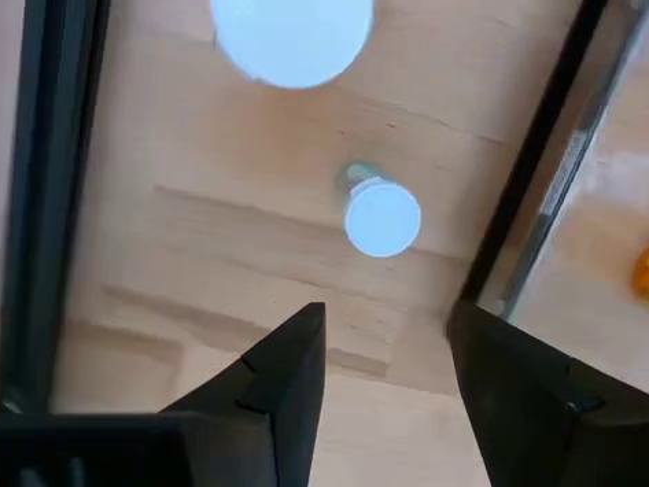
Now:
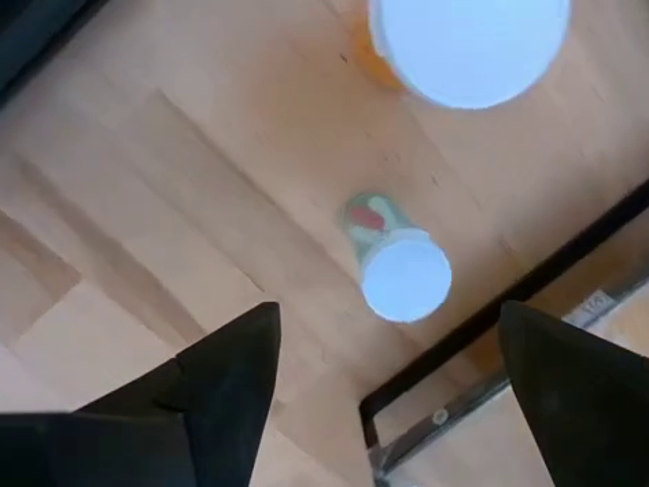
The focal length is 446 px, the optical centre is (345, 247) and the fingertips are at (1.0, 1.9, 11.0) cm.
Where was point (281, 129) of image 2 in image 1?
[255, 161]
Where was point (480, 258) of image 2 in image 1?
[472, 161]
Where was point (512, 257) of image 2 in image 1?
[501, 143]
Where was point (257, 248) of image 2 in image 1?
[294, 257]
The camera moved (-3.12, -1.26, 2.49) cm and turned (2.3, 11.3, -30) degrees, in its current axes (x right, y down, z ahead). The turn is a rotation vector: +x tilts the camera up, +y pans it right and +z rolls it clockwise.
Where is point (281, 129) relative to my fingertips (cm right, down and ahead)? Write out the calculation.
Same point in image 1: (255, 161)
Lens distortion: small
With the camera's turn undone = (255, 161) rotated by (-2.3, -11.3, 30) degrees = (218, 117)
Disparity in x = 218 - 281 = -63 px
Pixels from centre = 218 - 345 = -127 px
Depth = (focal length * move right - pixels from centre * move ahead) / disparity = (446 * (-3.12) - (-127) * 2.49) / (-63) = (-1391.52 - (-316.23)) / (-63) = -1075.29 / (-63) = 17.1 cm
Right of the camera = (x - centre x) * depth / focal length = (281 - 345) * 17.1 / 446 = -2.5 cm
Down from the camera = (y - centre y) * depth / focal length = (129 - 247) * 17.1 / 446 = -4.5 cm
Offset = (right, down, depth) - fingertips = (-2.5, -4.5, 17.1) - (1.0, 1.9, 11.0) = (-3.5, -6.4, 6.1) cm
Between the fingers? no
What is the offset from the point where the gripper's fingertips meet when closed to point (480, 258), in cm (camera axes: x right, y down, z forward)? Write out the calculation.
Same point in image 1: (472, 161)
Lens distortion: small
With the camera's turn undone = (472, 161) rotated by (-2.3, -11.3, 30) degrees = (404, 231)
Disparity in x = 404 - 480 = -76 px
Pixels from centre = 404 - 345 = 59 px
Depth = (focal length * move right - pixels from centre * move ahead) / disparity = (446 * (-3.12) - 59 * 2.49) / (-76) = (-1391.52 - 146.91) / (-76) = -1538.43 / (-76) = 20.2 cm
Right of the camera = (x - centre x) * depth / focal length = (480 - 345) * 20.2 / 446 = 6.1 cm
Down from the camera = (y - centre y) * depth / focal length = (258 - 247) * 20.2 / 446 = 0.5 cm
Offset = (right, down, depth) - fingertips = (6.1, 0.5, 20.2) - (1.0, 1.9, 11.0) = (5.1, -1.4, 9.2) cm
Between the fingers? no
